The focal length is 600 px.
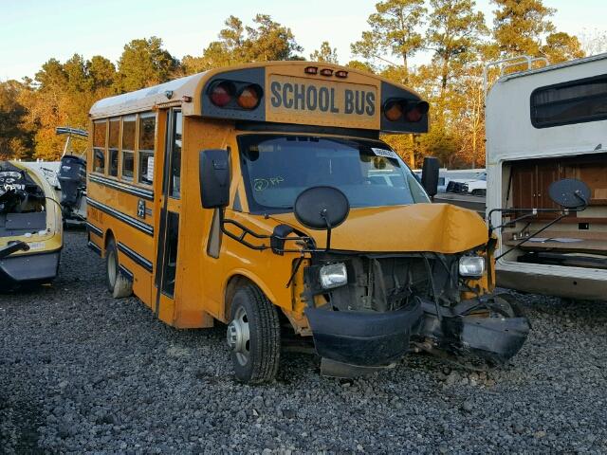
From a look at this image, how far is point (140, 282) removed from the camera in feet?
20.5

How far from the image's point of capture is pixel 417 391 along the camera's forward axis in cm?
446

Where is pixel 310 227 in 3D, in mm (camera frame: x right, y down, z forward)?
(44, 3, 3703)

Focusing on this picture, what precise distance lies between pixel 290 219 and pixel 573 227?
427 centimetres

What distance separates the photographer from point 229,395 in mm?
4379

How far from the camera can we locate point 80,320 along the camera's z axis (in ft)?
21.5

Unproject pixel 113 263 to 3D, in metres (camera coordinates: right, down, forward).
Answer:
(-2.39, 0.46, 7.58)

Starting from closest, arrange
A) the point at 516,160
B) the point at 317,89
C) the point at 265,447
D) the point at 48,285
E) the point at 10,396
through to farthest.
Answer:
the point at 265,447
the point at 10,396
the point at 317,89
the point at 516,160
the point at 48,285

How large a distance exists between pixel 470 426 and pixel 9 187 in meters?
6.41

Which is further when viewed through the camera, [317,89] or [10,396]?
[317,89]

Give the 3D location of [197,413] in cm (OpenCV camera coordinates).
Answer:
(-72, 126, 409)

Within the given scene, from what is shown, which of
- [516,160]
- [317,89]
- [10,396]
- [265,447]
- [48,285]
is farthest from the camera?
[48,285]

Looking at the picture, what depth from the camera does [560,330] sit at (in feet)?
20.4

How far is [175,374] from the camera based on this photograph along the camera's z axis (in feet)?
15.9

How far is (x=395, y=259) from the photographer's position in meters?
4.10

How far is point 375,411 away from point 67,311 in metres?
4.29

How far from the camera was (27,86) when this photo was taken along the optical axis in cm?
5853

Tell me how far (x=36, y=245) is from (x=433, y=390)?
17.0ft

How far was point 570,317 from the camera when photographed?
22.1 ft

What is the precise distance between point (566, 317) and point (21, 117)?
49688 mm

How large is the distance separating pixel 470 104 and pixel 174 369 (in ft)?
101

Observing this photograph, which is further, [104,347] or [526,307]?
[526,307]
